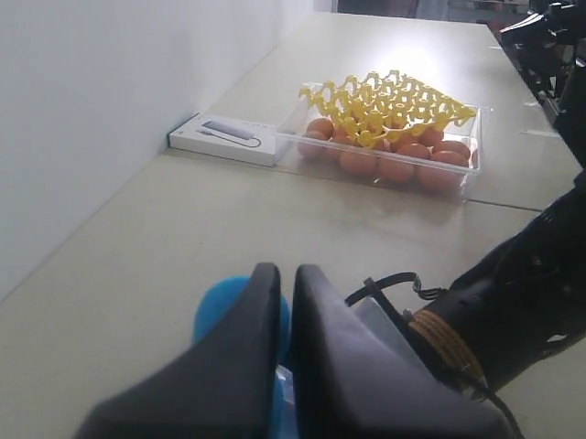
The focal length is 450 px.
Say the depth of pixel <110, 39>. I need it in centimetres. Return JSON.
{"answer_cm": 52.2}
Is it pixel <357, 172> or pixel <276, 71> that's farther from the camera? Return JSON.
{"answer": "pixel <276, 71>"}
What's the distance to pixel <323, 243> from the camera position (centimetres)? Return JSON.
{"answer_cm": 49.0}
Guess how far pixel <502, 298> is from the lens. I need it in centimetres. Return JSON.
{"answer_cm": 24.3}
How far off is pixel <502, 298> from pixel <323, 243> (centimetres)? Return JSON.
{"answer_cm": 25.9}
Which is nearest the camera out of pixel <190, 59> and pixel <478, 74>? Return JSON.
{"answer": "pixel <190, 59>"}
If you stretched a string from pixel <357, 172> straight to pixel <110, 39>, how long would it be (centimetres)? Return JSON.
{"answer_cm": 34.2}
